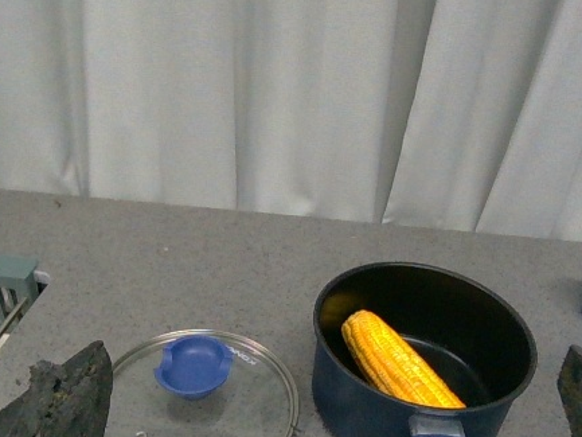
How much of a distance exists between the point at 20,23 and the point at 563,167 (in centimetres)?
66.1

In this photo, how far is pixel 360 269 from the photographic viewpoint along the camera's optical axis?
469 mm

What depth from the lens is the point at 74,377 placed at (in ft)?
0.27

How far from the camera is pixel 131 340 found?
494 millimetres

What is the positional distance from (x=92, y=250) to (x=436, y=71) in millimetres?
438

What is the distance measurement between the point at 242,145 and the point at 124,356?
328 millimetres

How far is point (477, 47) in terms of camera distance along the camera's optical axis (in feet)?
1.97

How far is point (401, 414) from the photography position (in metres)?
0.35

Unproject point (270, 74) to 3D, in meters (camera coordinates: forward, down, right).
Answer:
(0.646, -0.168, -0.024)

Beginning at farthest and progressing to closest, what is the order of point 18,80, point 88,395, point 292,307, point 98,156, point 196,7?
1. point 98,156
2. point 18,80
3. point 196,7
4. point 292,307
5. point 88,395

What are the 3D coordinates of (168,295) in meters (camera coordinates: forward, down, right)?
(0.559, 0.081, -0.129)

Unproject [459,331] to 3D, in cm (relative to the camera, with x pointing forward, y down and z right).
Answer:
(48.1, 10.2, 15.2)

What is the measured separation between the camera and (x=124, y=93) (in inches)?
25.97

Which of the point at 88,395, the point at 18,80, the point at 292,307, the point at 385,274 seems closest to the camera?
the point at 88,395

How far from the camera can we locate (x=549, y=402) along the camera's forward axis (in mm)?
462

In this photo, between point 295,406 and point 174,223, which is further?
point 174,223

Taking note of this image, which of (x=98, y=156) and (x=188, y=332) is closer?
(x=188, y=332)

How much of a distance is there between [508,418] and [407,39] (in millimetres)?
408

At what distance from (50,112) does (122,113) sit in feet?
0.32

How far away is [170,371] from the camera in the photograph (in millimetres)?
400

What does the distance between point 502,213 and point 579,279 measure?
12.3cm

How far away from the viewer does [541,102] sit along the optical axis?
2.018 feet

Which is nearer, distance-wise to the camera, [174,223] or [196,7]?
[196,7]
